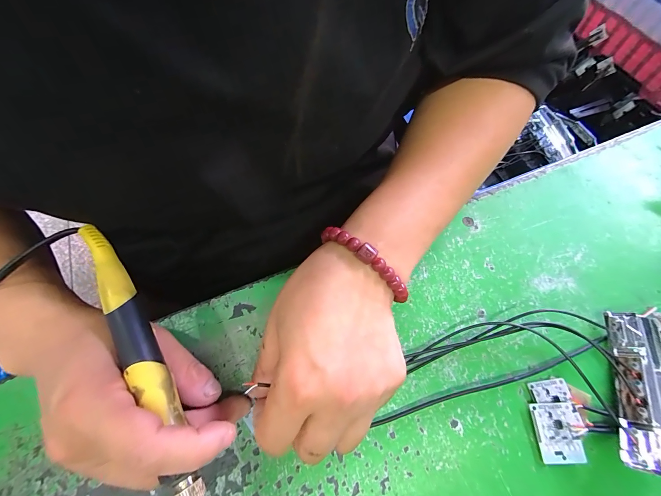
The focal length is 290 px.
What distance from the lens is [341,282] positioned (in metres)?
0.162

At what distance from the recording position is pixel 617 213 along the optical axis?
25.3 cm

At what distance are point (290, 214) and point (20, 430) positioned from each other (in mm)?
229

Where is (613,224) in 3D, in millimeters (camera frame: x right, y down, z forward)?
(238, -19, 248)

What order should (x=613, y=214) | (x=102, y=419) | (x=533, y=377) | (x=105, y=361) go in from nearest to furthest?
1. (x=102, y=419)
2. (x=105, y=361)
3. (x=533, y=377)
4. (x=613, y=214)

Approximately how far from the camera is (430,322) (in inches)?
8.51

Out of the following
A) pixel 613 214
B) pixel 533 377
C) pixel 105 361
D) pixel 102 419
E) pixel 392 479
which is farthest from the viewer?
pixel 613 214

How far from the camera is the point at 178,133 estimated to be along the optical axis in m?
0.123

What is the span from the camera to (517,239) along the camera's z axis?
0.802 feet

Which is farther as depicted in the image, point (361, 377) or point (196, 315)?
point (196, 315)

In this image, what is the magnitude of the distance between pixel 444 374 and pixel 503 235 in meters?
0.126

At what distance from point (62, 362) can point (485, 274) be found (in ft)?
0.904

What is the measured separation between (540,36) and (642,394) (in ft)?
0.740

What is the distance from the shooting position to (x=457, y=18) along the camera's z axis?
0.166 metres

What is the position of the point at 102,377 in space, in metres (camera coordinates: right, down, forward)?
(-0.110, 0.063, 0.143)

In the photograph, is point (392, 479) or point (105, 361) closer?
point (105, 361)

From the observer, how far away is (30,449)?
0.613 ft

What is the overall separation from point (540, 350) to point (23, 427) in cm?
35.3

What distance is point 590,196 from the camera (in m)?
0.260

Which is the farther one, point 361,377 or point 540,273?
point 540,273

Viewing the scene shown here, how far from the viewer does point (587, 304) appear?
0.220m

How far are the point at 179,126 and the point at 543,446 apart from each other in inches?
10.54

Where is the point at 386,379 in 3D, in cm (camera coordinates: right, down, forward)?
(3.0, 7.0, 15.6)
